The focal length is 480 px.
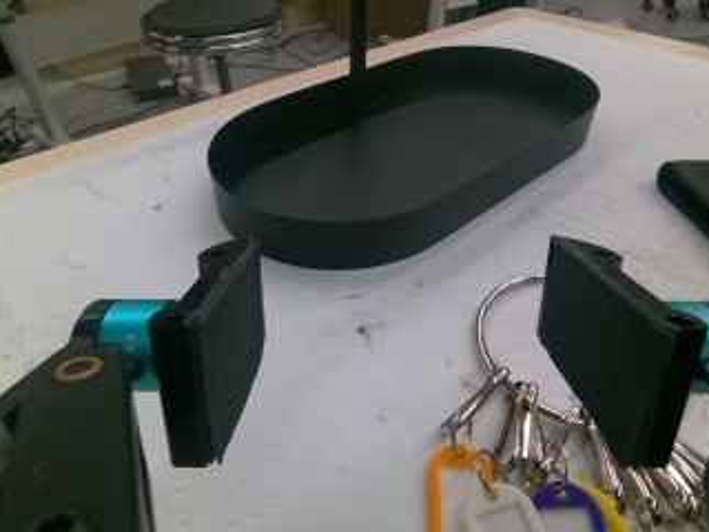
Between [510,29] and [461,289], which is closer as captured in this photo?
[461,289]

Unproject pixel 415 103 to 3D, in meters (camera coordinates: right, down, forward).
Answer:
(0.050, -0.135, 0.397)

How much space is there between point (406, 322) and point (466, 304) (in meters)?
0.03

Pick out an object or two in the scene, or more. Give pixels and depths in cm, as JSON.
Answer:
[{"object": "black oval tray", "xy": [413, 156], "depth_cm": 32.9}]

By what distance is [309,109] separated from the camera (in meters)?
0.35

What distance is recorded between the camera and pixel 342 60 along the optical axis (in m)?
0.52

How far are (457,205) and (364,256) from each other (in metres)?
0.06

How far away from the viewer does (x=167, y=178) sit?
1.026 feet

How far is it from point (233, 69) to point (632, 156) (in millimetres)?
2184

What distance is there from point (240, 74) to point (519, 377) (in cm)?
226.2

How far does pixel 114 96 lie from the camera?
6.632ft

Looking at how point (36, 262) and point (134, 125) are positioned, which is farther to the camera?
point (134, 125)

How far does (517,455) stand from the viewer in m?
0.16

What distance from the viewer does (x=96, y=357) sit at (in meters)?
0.07

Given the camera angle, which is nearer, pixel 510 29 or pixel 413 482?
pixel 413 482

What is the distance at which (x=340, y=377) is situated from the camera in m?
0.20

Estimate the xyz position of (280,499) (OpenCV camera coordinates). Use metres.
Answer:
(-0.025, 0.078, 0.160)

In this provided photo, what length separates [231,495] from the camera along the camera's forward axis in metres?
0.16
